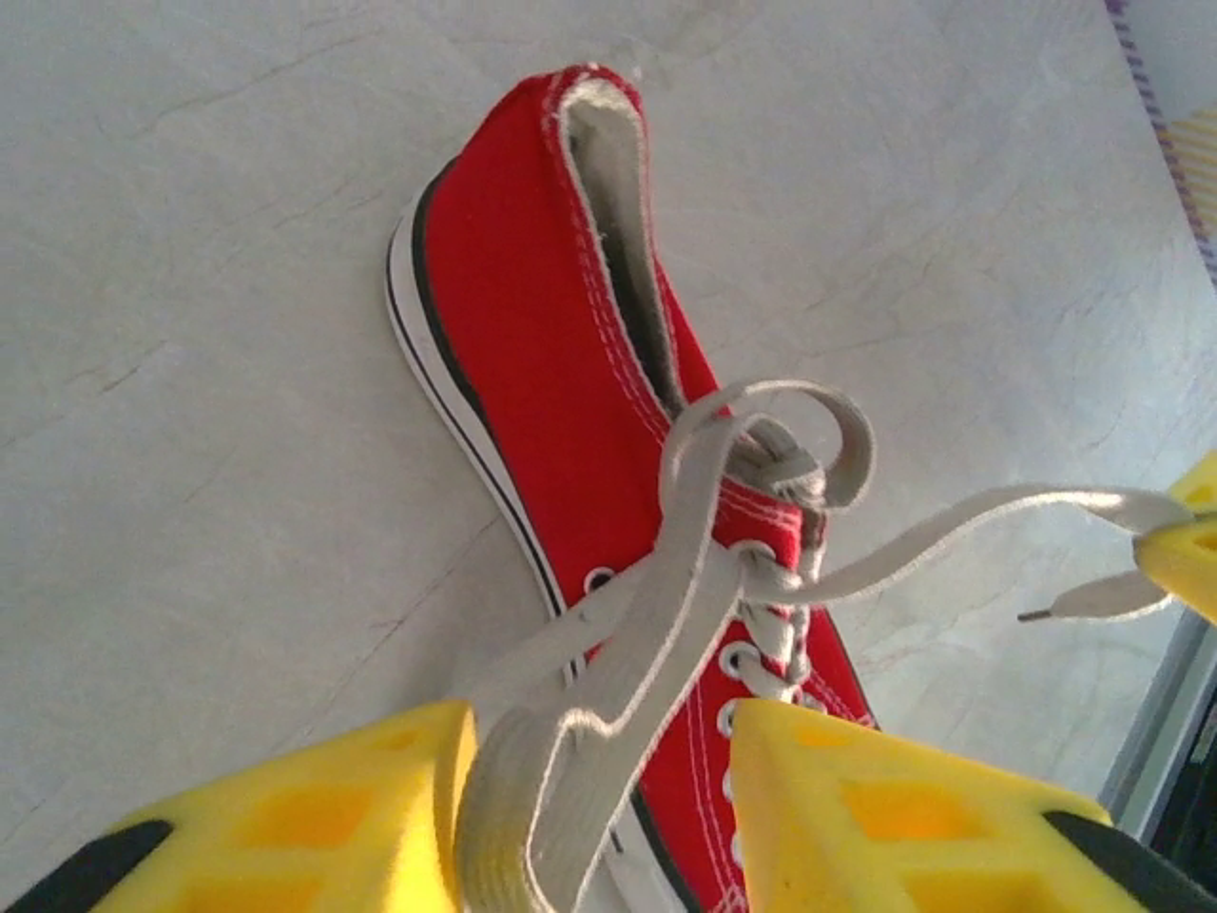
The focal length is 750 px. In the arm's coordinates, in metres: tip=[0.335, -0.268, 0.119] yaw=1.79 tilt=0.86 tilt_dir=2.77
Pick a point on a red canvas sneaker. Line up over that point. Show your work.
Red canvas sneaker: pixel (552, 347)
Going straight down, the gripper lands at: (373, 691)
Offset right in the picture ≈ 0.017 m
Offset up in the picture ≈ 0.070 m
Picture right, in the arm's axes = (cos(yaw), sin(yaw)) = (cos(1.79), sin(1.79)) = (-0.217, 0.976)
Picture up, in the arm's axes = (-sin(yaw), cos(yaw)) = (-0.976, -0.217)
Move = offset right × picture right + offset up × picture up = 0.017 × (-0.217, 0.976) + 0.070 × (-0.976, -0.217) = (-0.072, 0.001) m
Target = tip + move = (0.335, -0.268) + (-0.072, 0.001) = (0.263, -0.267) m
Length of the move = √((-0.072)² + 0.001²) = 0.072 m
Lined up before moving (within 0.02 m)? 0.072 ≥ 0.02, so no
